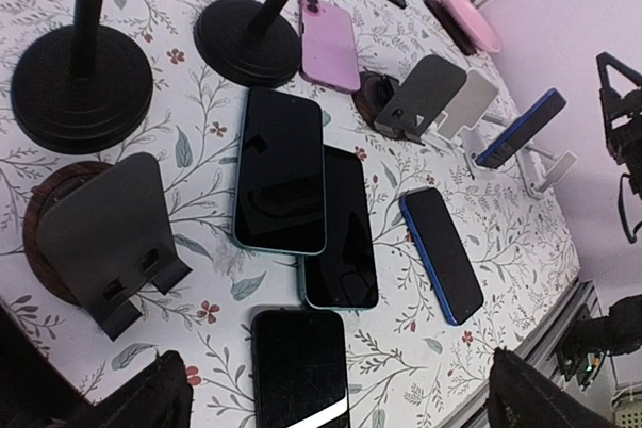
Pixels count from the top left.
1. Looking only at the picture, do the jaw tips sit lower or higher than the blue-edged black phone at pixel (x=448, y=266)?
lower
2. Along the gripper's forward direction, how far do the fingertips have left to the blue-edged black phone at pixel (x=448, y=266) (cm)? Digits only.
23.4
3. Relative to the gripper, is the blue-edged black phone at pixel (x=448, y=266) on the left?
no
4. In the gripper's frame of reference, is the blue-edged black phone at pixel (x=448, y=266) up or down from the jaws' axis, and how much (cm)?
14.1 down
